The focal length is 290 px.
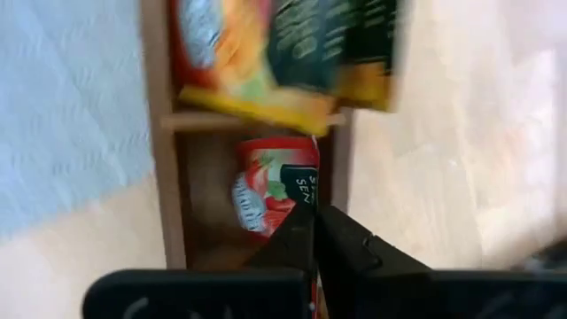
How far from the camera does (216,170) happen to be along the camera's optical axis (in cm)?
14.5

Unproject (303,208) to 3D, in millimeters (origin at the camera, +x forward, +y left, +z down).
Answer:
(98, -7, 16)

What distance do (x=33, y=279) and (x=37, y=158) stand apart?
68 millimetres

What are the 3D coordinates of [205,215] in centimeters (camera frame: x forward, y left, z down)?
(15.1, 4.2, 2.9)

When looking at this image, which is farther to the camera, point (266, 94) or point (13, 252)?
point (13, 252)

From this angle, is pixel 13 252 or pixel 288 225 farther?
pixel 13 252

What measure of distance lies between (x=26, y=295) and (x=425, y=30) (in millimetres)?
261

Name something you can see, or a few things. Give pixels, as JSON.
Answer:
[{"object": "red tea sachet", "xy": [270, 186]}]

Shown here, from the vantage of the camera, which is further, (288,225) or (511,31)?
(511,31)

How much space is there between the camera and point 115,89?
136 millimetres

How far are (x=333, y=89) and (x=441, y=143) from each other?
0.124 m

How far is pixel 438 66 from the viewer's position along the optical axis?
0.539 ft

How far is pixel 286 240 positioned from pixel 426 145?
0.139 metres

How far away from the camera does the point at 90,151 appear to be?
0.141 m

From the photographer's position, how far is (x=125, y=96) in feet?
0.451

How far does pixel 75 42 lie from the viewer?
128 mm

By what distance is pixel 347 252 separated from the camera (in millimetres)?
67

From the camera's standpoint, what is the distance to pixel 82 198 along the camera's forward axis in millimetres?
146
